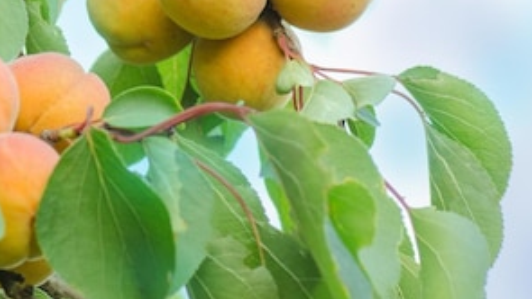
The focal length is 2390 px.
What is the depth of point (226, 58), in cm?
89.6
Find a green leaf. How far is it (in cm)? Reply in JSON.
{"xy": [334, 215], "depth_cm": 77.5}
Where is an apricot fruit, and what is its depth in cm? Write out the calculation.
Position in the image: (11, 193)
Edge pixels: (8, 267), (15, 132)
Apparent size = sqrt((15 - 8)^2 + (267 - 132)^2) = 135 px
True size: about 4.3 cm
Depth = focal length * true size / apparent size = 2390 * 4.3 / 135 = 76.1 cm
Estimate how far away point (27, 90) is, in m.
0.819
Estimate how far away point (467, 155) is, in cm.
88.4
